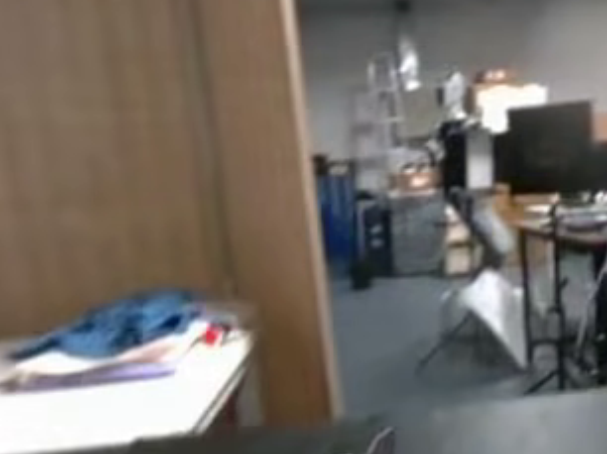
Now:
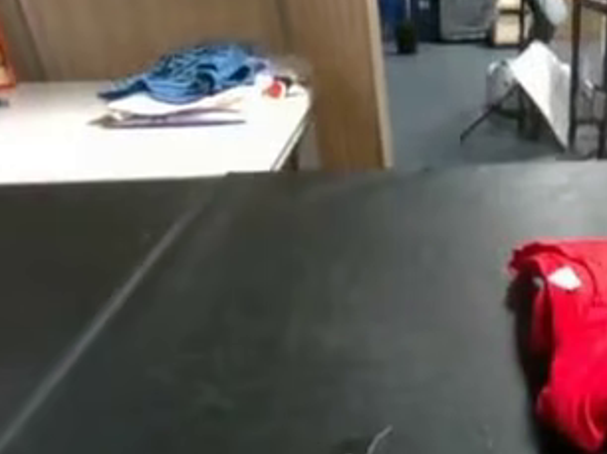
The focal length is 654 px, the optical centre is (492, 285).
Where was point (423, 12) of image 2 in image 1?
[376, 250]
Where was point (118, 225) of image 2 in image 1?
out of view
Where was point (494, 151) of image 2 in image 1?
[451, 380]
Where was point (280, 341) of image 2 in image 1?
out of view
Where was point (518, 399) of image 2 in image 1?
out of view
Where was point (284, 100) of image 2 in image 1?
[220, 346]
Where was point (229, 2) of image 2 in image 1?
[172, 252]
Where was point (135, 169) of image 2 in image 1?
[27, 441]
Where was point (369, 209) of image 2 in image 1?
out of view
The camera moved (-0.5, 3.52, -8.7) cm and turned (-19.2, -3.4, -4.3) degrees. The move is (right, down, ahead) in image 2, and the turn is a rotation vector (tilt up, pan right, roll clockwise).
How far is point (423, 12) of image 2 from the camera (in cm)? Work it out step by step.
In image 1: (376, 250)
Lens distortion: small
Without the rotation = (376, 250) rotated by (19.2, 3.4, 4.3) degrees = (420, 11)
Disparity in x = 420 - 423 = -3 px, too small to triangulate
Depth by eye ≈ 632.1 cm
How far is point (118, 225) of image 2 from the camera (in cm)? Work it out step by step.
In image 1: out of view, so can't triangulate
Depth by eye ≈ 62.9 cm
